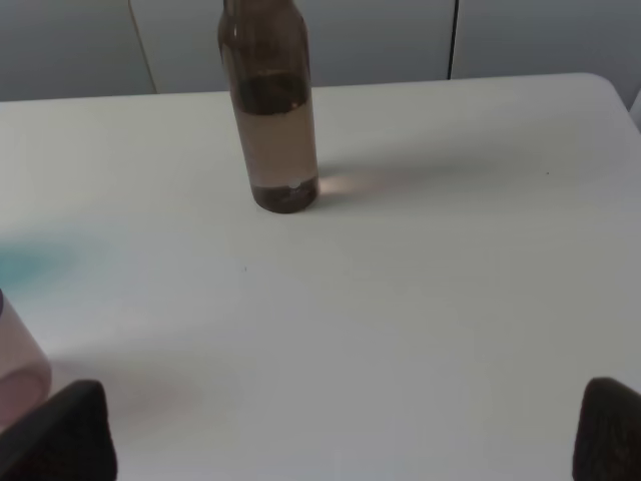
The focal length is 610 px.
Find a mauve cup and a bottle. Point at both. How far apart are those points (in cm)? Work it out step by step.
Mauve cup: pixel (25, 370), depth ~ 40.7 cm
Bottle: pixel (261, 32), depth ~ 44.3 cm
Offset across the image ~ 28.1 cm
Depth offset = 44.3 - 40.7 = 3.6 cm
Distance = sqrt(offset across the image**2 + depth offset**2) = sqrt(28.1**2 + 3.6**2) = 28.3 cm
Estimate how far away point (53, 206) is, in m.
0.58
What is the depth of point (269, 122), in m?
0.49
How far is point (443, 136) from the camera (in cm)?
62.9
